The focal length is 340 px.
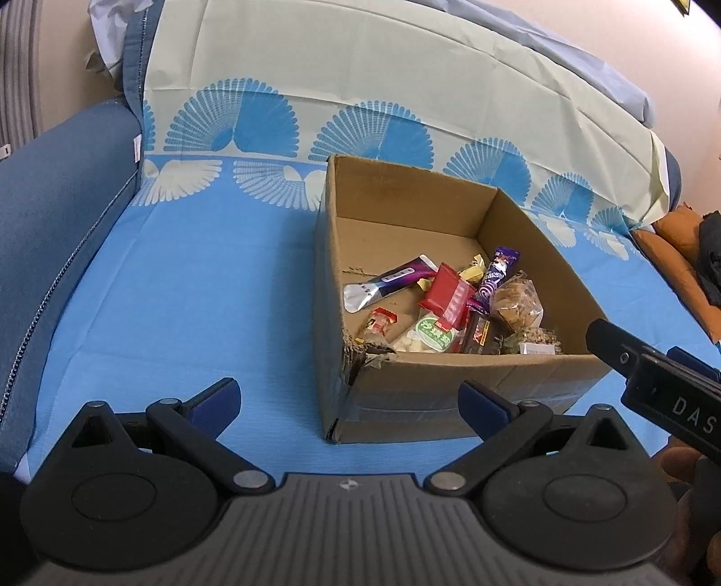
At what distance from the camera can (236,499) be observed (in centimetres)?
5.3

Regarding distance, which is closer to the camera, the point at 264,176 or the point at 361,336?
the point at 361,336

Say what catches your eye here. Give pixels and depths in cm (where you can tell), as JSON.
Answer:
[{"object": "dark blue armrest", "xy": [54, 203]}, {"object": "green-label pack", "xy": [431, 336], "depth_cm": 31.7}, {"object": "purple-silver bar", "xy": [388, 282], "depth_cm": 39.1}, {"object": "open cardboard box", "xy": [451, 397]}, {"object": "blue sheet", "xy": [180, 307], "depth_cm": 35.1}, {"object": "purple wrapper", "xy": [498, 271], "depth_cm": 41.5}]

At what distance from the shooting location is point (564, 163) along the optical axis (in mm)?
734

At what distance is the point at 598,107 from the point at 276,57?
88.2 cm

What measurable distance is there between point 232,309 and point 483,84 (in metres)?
0.700

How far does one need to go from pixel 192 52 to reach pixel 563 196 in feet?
3.248

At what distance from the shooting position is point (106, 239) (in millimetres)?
410

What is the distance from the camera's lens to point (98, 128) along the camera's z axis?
1.235 feet

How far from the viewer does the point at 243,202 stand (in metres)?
0.539

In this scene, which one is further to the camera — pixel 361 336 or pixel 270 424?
pixel 361 336

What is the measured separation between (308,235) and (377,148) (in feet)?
0.950

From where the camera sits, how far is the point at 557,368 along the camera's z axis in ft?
0.760

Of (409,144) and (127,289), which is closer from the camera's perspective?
(127,289)

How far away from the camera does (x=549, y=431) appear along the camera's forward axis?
0.078 meters

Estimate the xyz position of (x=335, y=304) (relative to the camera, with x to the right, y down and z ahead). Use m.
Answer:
(-0.012, 0.002, 0.233)

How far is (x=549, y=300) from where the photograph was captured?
0.368 m

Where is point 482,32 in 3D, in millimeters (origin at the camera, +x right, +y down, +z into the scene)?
(296, -612, 536)
